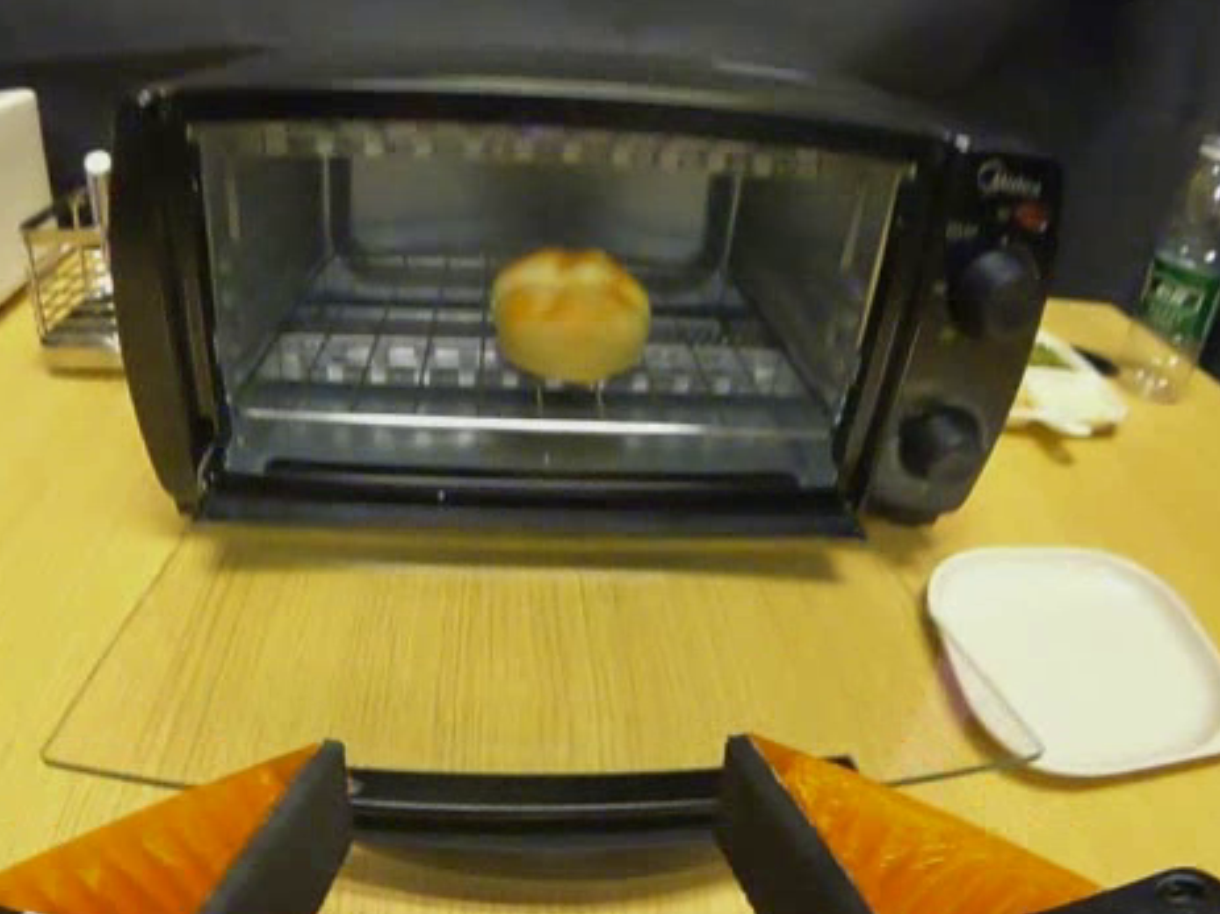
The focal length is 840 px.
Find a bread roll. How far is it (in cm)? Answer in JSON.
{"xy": [573, 312], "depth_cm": 33.1}
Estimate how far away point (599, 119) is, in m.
0.239
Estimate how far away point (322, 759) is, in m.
0.133
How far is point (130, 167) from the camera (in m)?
0.232
